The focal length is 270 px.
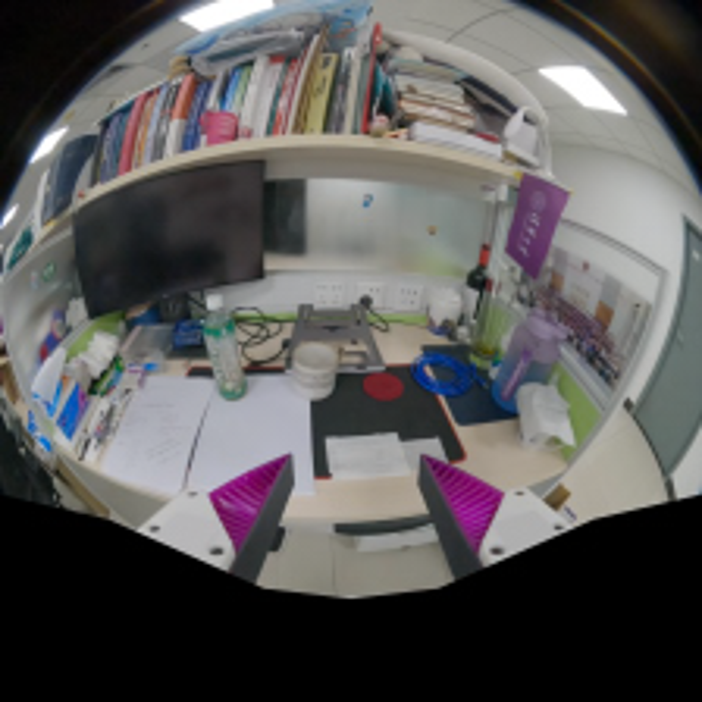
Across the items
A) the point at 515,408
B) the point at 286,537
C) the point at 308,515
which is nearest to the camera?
the point at 308,515

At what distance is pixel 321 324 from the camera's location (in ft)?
2.49

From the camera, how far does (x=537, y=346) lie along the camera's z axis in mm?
426

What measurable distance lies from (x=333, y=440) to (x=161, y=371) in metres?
0.47

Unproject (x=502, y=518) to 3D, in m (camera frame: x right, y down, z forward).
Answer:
(0.056, 0.063, 0.075)

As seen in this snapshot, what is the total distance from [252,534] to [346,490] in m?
0.34

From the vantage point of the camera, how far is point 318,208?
65.6 centimetres

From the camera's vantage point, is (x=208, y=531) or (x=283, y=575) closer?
(x=208, y=531)

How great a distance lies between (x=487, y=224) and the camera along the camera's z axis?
689mm

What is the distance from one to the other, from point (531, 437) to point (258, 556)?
1.502ft

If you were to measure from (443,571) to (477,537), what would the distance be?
1151 millimetres

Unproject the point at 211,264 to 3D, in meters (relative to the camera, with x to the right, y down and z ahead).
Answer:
(-0.352, -0.214, 0.601)

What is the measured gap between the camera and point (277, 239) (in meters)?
0.69

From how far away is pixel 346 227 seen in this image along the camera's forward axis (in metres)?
0.69

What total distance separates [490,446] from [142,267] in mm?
883

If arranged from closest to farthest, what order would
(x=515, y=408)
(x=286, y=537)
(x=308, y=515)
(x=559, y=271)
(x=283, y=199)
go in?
(x=308, y=515) → (x=559, y=271) → (x=515, y=408) → (x=283, y=199) → (x=286, y=537)

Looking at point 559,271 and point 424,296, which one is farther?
point 424,296

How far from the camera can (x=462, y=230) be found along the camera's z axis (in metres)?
0.71

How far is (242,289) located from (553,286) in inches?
31.14

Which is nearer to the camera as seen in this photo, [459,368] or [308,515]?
[308,515]

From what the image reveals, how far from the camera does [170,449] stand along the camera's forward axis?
15.48 inches

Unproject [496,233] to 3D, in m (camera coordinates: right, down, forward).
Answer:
(0.426, -0.342, 0.672)

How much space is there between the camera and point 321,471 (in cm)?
40.6
